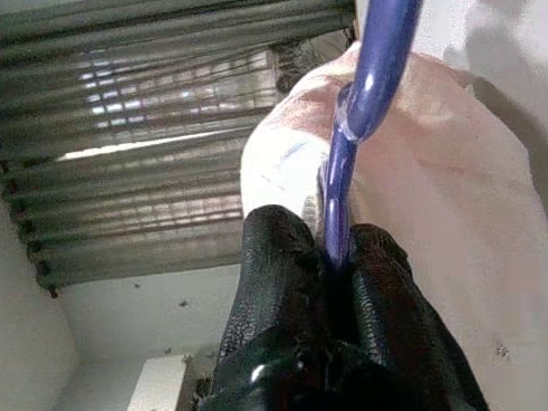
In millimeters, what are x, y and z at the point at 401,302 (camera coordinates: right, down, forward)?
(19, 14, 67)

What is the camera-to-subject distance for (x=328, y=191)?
0.263 ft

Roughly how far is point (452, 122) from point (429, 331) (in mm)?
136

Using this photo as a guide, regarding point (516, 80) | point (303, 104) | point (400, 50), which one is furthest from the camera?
point (516, 80)

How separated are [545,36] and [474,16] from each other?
78 millimetres

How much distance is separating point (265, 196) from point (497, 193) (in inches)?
3.85

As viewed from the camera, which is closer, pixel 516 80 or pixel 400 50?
pixel 400 50

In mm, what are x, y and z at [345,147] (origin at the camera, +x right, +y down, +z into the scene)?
(12, -9, 72)

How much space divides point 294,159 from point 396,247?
0.04 m

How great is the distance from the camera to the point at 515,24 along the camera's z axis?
0.675ft

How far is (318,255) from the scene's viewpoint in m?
0.08

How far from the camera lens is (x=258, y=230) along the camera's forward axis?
82mm

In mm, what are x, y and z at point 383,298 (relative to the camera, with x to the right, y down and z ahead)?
(16, 14, 67)

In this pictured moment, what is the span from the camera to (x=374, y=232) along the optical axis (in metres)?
0.09

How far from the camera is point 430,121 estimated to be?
0.578 ft

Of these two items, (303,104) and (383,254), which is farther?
(303,104)

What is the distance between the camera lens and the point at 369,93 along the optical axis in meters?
0.06

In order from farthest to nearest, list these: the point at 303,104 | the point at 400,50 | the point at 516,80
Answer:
the point at 516,80 → the point at 303,104 → the point at 400,50

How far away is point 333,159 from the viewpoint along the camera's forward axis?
7.6 cm

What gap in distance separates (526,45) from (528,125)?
37mm

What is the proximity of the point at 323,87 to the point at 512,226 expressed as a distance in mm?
89

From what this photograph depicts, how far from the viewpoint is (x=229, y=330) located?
0.07m
